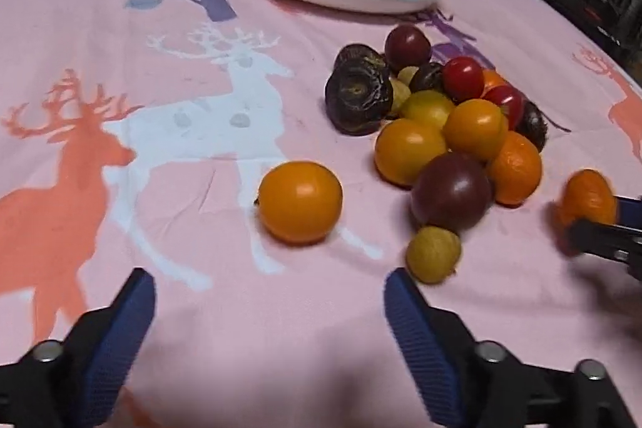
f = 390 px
Estimate the orange at 299,201's real width, not how big it looks in the image. (in inches)
~1.5 inches.

Give an estimate of the distance between the orange at 299,201 and the red tomato at 462,74. (in inches)
~5.5 inches.

